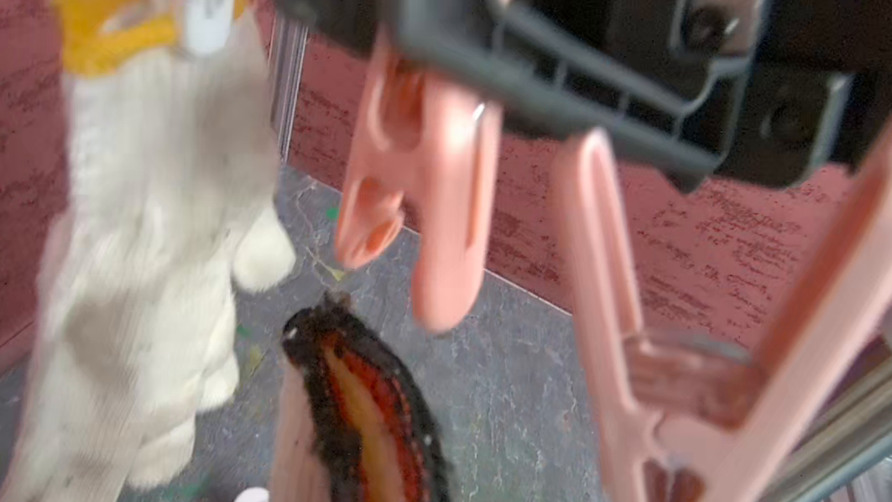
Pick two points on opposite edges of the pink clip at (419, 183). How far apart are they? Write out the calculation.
True size ≈ 2.3 cm
Edges: (347, 170), (493, 197)
Size in the image = √((493 - 347)² + (197 - 170)²) = 148 px
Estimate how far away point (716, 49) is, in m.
0.10
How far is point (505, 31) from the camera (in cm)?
7.1
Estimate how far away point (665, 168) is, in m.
0.10
